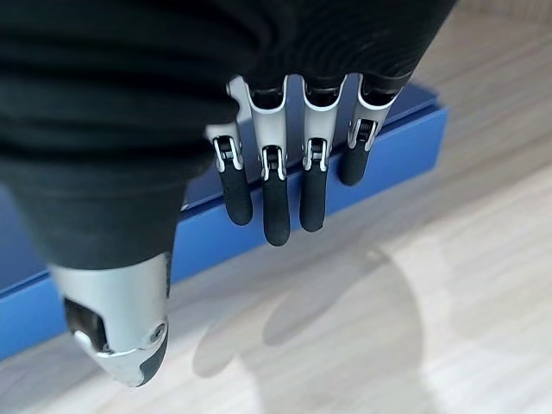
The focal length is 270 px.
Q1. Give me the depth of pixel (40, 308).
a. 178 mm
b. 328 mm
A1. a

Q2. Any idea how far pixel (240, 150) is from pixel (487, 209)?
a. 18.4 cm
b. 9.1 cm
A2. a

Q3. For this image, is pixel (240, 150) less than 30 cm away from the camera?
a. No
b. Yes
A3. b

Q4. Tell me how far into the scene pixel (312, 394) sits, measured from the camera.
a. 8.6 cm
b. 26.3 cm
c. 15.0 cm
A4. c

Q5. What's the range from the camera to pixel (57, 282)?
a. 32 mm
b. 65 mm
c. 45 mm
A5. b

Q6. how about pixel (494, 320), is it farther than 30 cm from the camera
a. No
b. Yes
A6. a

